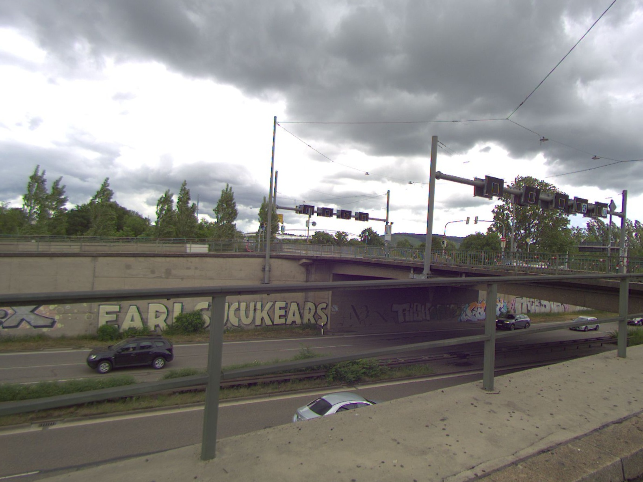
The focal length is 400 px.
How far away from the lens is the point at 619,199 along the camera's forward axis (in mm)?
37222

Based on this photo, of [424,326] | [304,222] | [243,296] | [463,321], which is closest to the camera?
[243,296]

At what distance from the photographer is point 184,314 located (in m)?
31.9

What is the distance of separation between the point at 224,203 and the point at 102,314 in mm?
18553

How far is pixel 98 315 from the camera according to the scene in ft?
97.1

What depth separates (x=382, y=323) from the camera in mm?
40751

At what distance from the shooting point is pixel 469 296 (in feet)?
159

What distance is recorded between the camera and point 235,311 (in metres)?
34.3

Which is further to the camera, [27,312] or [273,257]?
[273,257]

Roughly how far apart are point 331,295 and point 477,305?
72.8 feet

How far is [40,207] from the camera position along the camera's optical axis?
121ft

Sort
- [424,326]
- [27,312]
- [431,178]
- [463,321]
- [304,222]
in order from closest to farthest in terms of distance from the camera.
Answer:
1. [431,178]
2. [27,312]
3. [304,222]
4. [424,326]
5. [463,321]

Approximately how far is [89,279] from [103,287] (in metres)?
0.99

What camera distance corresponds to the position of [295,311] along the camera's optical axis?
37023 mm

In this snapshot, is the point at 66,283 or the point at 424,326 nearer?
the point at 66,283

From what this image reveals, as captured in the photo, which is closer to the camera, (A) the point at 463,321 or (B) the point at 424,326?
(B) the point at 424,326

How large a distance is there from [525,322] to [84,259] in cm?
4421

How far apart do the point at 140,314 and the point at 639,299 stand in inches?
1220

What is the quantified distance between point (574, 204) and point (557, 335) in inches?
533

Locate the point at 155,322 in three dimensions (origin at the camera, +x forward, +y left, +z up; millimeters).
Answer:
(31272, 12751, -6039)

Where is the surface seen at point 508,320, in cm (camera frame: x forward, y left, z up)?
(4410, -2099, -855)

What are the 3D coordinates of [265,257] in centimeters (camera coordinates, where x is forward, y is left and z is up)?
(3518, 486, -136)

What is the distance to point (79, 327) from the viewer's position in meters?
29.1
